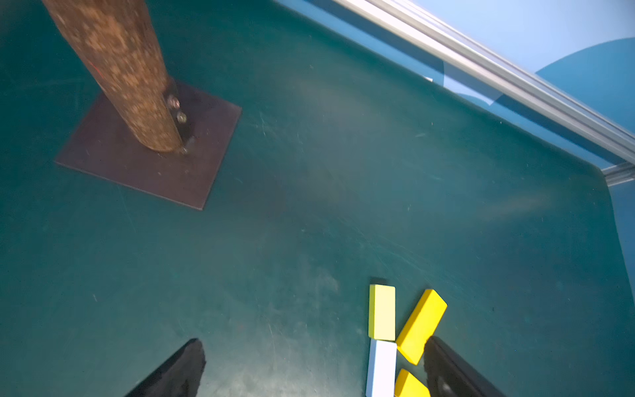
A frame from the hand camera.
What's the orange-yellow block located at x=420, y=327's width? Use a full sentence.

The true width of the orange-yellow block located at x=420, y=327 is 3.5 centimeters.

Depth reading at the orange-yellow block located at x=420, y=327? Use a full sentence.

Looking through the camera, the orange-yellow block located at x=420, y=327 is about 28.1 centimeters away.

I need the length of the orange-yellow block located at x=420, y=327. Use a full sentence.

At full length, the orange-yellow block located at x=420, y=327 measures close to 8.7 centimeters.

